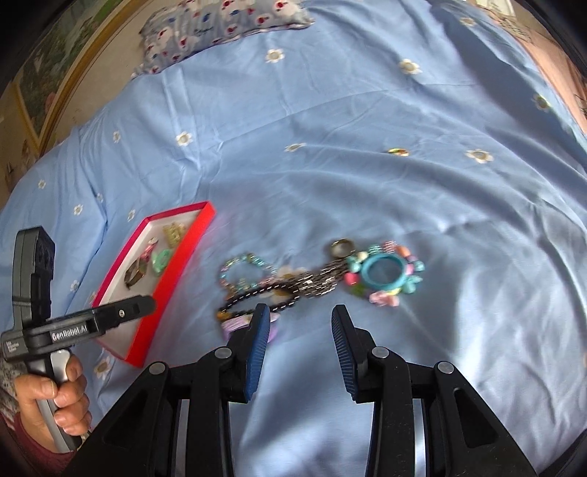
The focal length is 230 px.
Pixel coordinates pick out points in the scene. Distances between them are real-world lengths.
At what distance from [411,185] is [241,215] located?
0.804ft

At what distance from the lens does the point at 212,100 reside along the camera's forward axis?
1.552 ft

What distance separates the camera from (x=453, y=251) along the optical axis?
0.533ft

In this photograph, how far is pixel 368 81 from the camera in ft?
1.24

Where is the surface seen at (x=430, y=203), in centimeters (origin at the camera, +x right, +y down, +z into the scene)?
(14.0, -5.1, 20.5)

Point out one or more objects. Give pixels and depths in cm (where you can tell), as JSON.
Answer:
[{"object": "patterned pillow", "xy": [219, 26]}, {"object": "purple tie", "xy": [234, 324]}, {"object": "blue flowered bedsheet", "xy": [367, 109], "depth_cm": 38.4}, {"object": "chain", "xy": [278, 289]}]

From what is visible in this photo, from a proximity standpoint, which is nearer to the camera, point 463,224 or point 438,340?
point 438,340

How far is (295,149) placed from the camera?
0.41 metres

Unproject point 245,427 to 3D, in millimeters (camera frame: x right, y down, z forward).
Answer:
(-37, 124, 120)

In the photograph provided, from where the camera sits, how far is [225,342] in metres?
0.19

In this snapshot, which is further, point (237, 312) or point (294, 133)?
point (294, 133)

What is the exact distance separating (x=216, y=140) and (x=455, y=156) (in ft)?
1.75

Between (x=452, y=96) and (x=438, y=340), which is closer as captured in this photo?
(x=438, y=340)

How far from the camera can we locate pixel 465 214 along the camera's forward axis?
183 millimetres

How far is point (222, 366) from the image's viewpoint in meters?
0.07

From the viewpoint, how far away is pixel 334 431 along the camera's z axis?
0.10 m

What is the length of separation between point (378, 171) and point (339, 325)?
23.4 cm

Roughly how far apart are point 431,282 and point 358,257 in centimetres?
6.8
